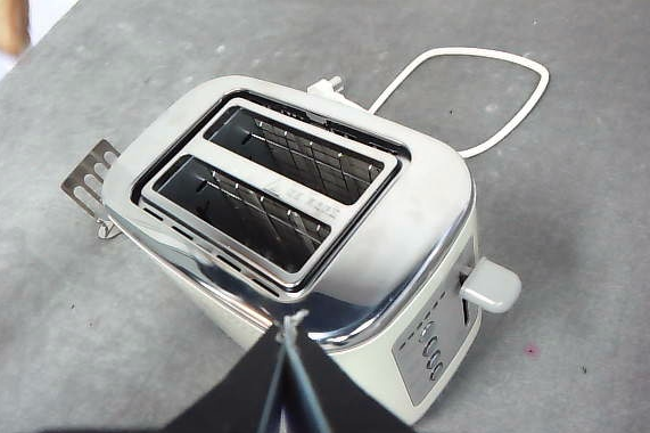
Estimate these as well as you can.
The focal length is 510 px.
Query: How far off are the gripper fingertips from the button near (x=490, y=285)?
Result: 195 mm.
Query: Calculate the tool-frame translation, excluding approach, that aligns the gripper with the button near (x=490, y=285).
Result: 112 mm to the right; 61 mm down.
